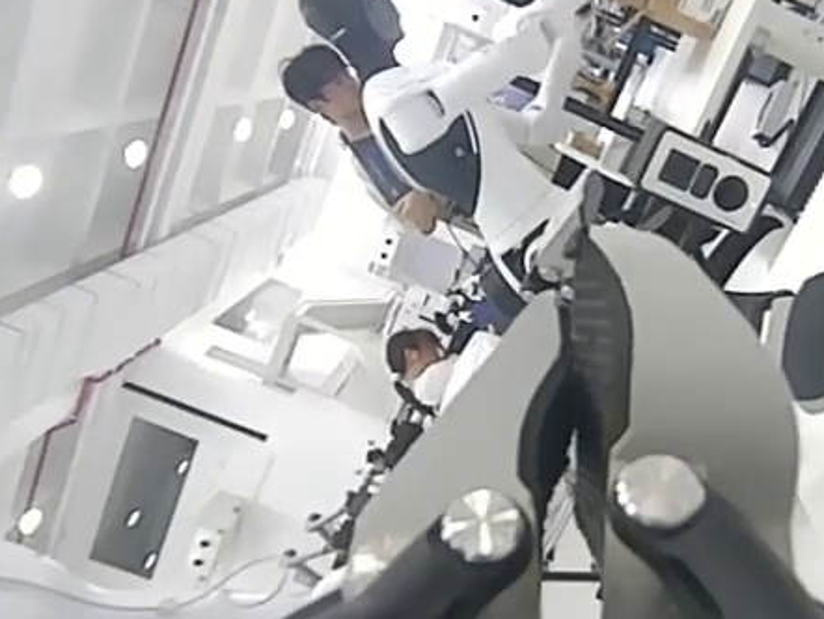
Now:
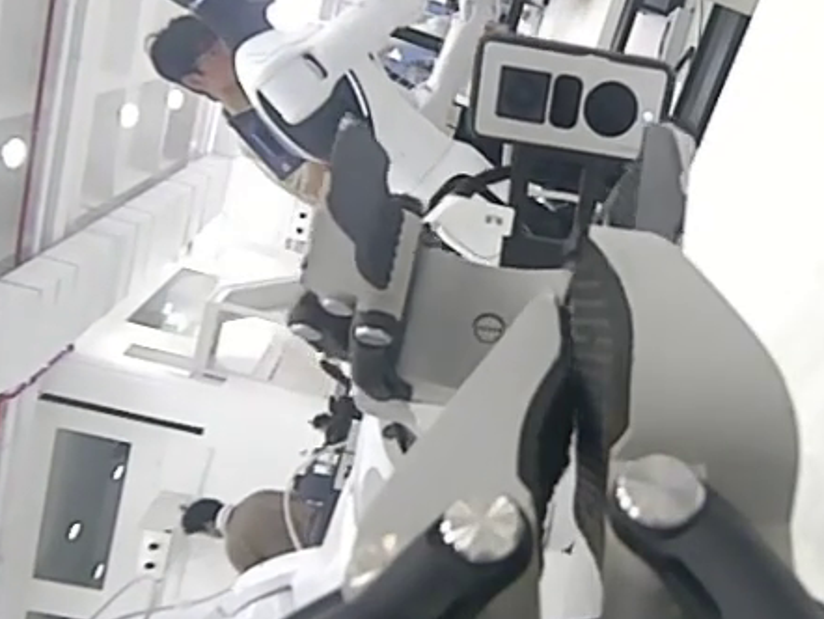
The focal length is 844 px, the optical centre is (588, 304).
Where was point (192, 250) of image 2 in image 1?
[282, 263]
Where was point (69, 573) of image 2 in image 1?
[122, 558]
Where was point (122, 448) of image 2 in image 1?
[189, 444]
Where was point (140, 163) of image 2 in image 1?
[246, 175]
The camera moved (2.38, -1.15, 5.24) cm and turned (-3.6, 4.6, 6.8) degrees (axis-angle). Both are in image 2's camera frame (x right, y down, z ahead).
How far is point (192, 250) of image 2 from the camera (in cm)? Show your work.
Match in image 1: (282, 263)
Lens distortion: small
Without the rotation = (282, 263) rotated by (3.6, -4.6, -6.8) degrees = (196, 250)
Disparity in x = 196 - 192 = 4 px, too small to triangulate
Depth: about 643.8 cm
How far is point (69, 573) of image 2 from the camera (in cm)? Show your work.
Match in image 1: (122, 558)
Lens distortion: too large to triangulate
Depth: about 602.7 cm
